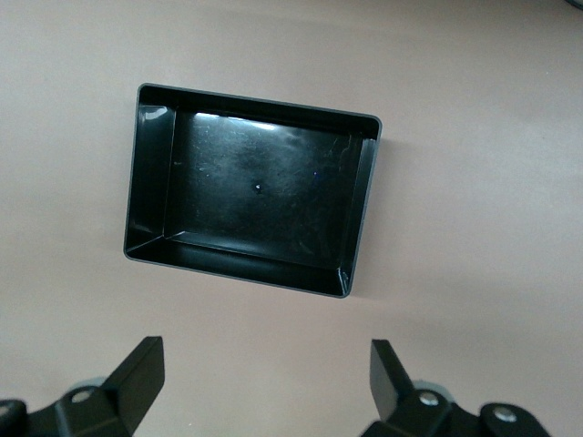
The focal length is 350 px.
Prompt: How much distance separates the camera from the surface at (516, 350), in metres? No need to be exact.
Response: Somewhere near 0.56m.

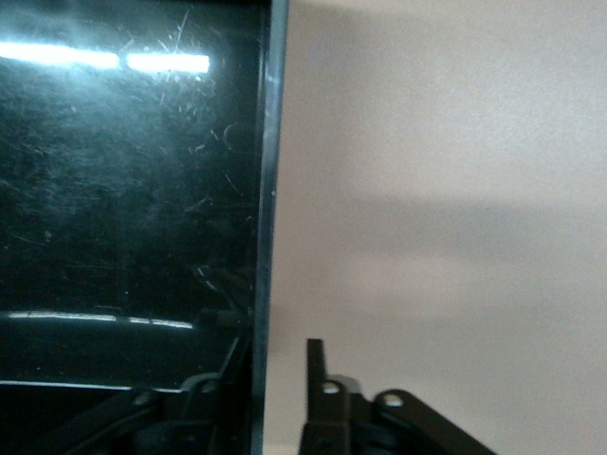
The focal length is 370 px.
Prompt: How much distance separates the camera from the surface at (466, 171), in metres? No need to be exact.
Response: Somewhere near 0.19m.

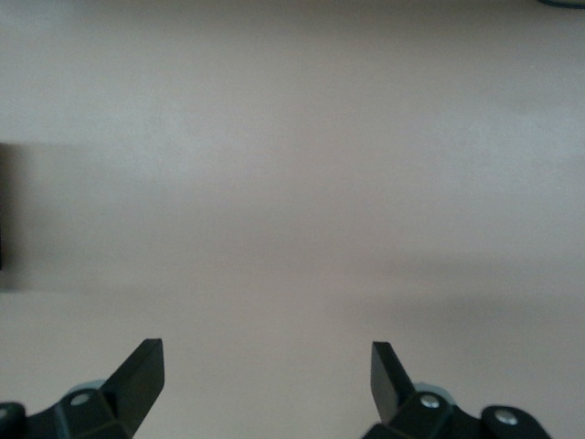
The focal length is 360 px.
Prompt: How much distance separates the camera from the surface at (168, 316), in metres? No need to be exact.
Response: Somewhere near 0.60m.

